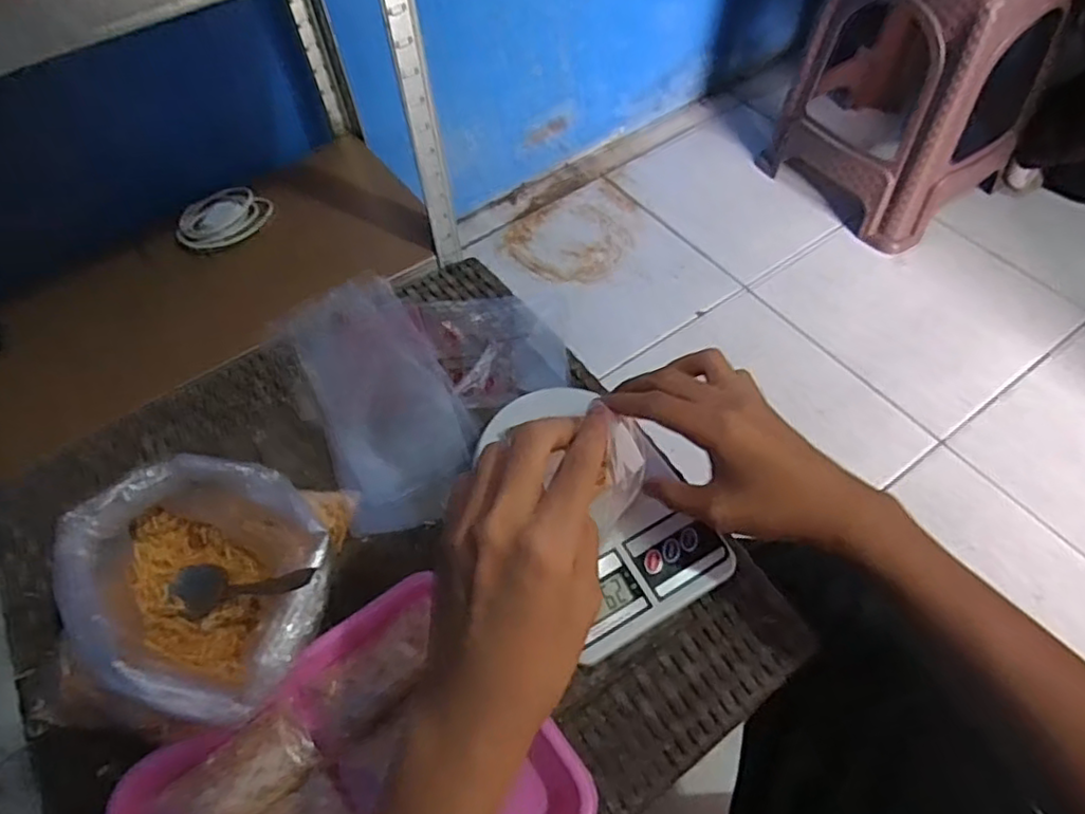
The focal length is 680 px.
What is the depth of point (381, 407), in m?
0.551
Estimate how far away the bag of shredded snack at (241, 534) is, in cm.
42.1
